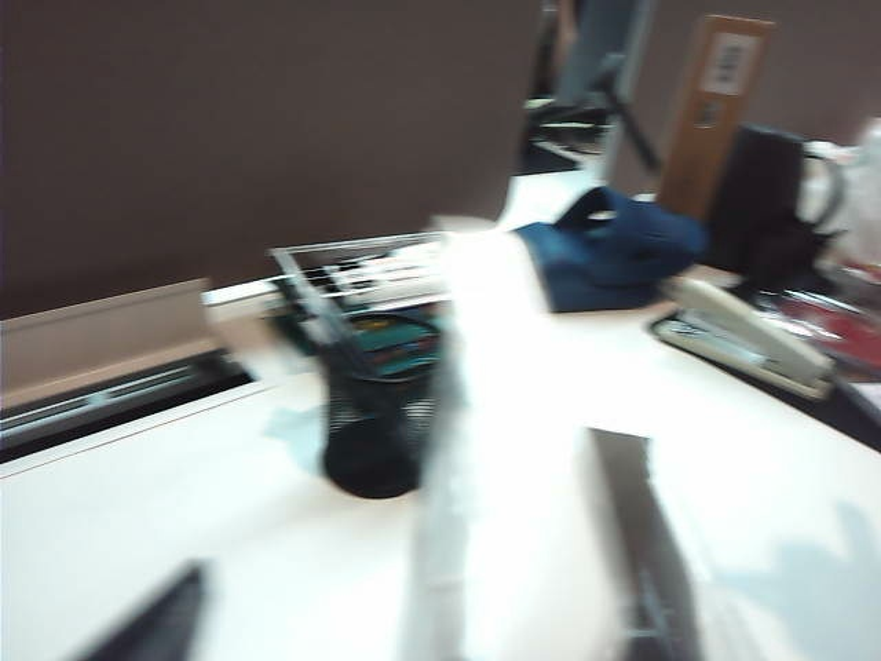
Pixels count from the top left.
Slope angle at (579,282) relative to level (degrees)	83
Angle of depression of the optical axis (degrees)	31
